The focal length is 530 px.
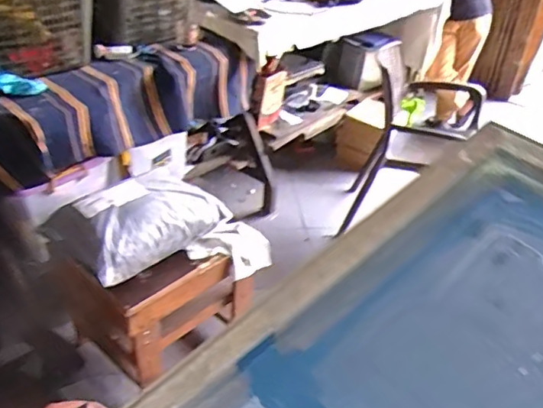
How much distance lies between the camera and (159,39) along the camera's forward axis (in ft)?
6.168

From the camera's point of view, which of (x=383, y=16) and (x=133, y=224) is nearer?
(x=133, y=224)

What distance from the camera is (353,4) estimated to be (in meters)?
2.421

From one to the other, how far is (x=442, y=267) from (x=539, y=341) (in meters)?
0.118

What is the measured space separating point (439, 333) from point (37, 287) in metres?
1.476

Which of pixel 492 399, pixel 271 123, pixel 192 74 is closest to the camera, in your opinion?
pixel 492 399

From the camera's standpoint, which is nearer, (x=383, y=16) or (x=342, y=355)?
(x=342, y=355)

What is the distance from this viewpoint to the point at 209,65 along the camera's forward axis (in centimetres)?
186.5

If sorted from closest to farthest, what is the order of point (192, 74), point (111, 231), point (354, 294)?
point (354, 294)
point (111, 231)
point (192, 74)

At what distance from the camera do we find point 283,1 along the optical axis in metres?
2.337

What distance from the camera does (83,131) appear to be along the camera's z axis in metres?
1.513

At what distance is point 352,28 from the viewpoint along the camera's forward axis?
2443mm

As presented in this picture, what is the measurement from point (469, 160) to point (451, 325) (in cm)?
23.1

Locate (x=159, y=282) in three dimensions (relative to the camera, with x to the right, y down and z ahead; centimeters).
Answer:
(-33.3, 23.2, 155.5)

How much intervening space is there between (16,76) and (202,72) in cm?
61.8

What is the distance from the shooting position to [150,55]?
1751 millimetres

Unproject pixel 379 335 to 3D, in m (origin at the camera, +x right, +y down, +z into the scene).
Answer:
(0.113, 0.137, 0.558)

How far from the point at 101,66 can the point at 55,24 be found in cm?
19.0

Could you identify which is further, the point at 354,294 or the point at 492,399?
the point at 354,294

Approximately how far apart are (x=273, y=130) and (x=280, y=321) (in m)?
1.980

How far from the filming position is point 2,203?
155.2 centimetres

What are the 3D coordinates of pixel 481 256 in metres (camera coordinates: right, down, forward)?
(0.236, 0.060, 0.614)

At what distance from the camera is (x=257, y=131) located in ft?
8.128
